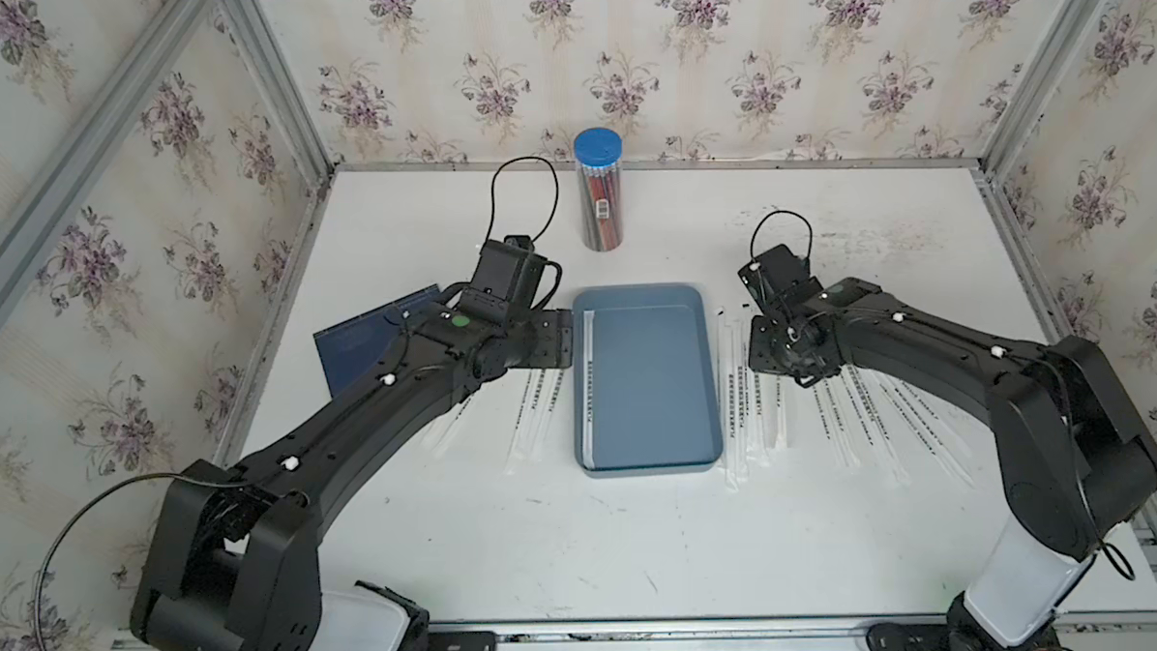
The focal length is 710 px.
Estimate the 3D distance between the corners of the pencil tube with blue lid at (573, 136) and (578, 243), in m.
0.193
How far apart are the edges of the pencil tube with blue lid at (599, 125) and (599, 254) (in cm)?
21.6
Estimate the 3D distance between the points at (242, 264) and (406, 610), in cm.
58.9
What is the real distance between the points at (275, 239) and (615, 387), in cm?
61.4
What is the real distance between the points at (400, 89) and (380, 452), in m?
0.772
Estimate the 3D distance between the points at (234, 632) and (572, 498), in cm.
49.4
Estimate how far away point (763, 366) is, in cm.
84.7
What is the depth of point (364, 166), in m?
1.262
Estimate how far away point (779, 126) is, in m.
1.232
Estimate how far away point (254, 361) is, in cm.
104.5
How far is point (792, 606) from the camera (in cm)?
78.9
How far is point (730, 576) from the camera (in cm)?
81.4
